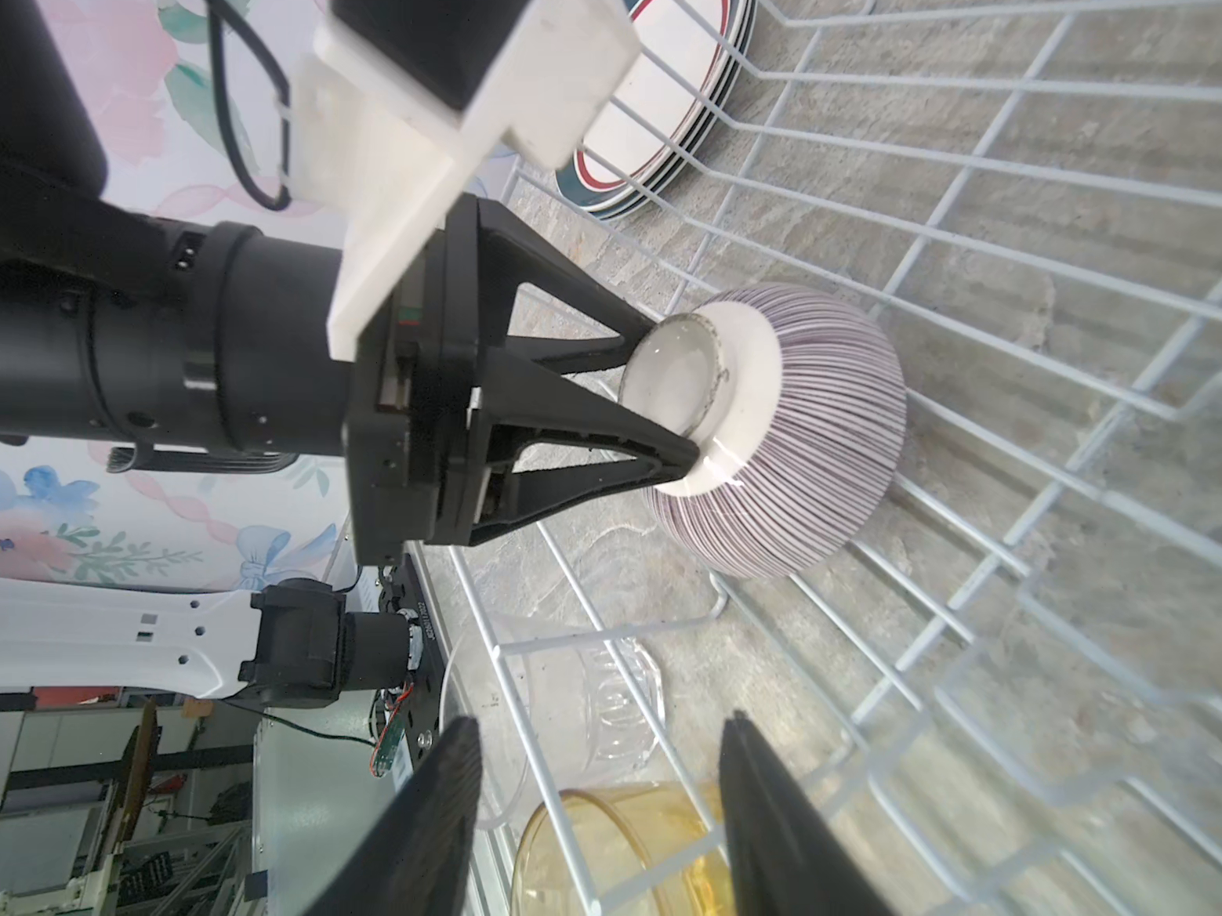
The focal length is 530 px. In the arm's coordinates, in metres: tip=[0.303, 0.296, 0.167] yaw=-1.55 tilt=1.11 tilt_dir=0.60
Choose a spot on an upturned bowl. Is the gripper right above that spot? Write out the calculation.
Upturned bowl: pixel (806, 431)
Going straight down, the gripper lands at: (909, 705)
Offset right in the picture ≈ 0.011 m, ignoring height (the point only appears left of the landing spot because of the viewpoint)
Offset up in the picture ≈ 0.077 m
Picture right, in the arm's axes = (cos(yaw), sin(yaw)) = (cos(-1.55), sin(-1.55)) = (0.021, -1.000)
Picture up, in the arm's axes = (-sin(yaw), cos(yaw)) = (1.000, 0.021)
Move = offset right * picture right + offset up * picture up = 0.011 * (0.021, -1.000) + 0.077 * (1.000, 0.021) = (0.077, -0.009) m
Goal = tip + move = (0.303, 0.296) + (0.077, -0.009) = (0.380, 0.287) m
Length of the move = sqrt(0.077^2 + (-0.009)^2) = 0.078 m
Lined up (within 0.02 m)? 0.078 >= 0.02, so no
